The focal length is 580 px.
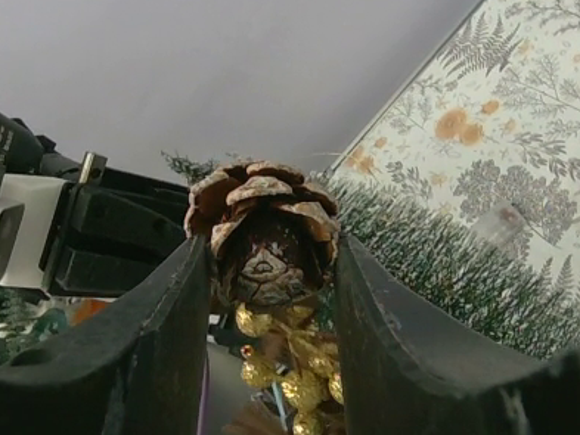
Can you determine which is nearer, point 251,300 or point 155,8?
point 251,300

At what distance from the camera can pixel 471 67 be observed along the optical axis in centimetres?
73.4

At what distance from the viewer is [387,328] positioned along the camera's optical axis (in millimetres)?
85

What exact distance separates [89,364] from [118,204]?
0.232 meters

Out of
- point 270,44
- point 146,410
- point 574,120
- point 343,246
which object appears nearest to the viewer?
point 146,410

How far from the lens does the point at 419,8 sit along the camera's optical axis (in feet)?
2.745

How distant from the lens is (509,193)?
611 mm

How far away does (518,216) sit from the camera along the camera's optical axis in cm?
57.7

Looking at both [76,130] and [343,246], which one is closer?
[343,246]

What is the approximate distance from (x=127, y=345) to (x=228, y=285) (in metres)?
0.060

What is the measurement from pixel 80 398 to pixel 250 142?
0.859m

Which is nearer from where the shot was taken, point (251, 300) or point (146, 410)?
point (146, 410)

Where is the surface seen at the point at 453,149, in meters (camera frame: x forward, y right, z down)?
(0.698, 0.197, -0.083)

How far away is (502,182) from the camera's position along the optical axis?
62.4 centimetres

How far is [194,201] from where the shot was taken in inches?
5.65

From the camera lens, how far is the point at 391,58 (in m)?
0.873

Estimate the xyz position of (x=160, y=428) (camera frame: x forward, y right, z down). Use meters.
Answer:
(0.086, -0.019, 0.031)

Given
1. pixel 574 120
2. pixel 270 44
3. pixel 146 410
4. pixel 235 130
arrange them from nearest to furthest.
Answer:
pixel 146 410 < pixel 574 120 < pixel 270 44 < pixel 235 130

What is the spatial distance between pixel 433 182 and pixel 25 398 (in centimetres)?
68.6

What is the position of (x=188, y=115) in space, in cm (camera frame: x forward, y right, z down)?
(84.9, -15.2, -15.2)

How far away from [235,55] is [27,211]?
1.941 feet

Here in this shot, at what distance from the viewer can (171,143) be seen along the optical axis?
87.0 centimetres

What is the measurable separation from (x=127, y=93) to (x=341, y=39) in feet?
1.052
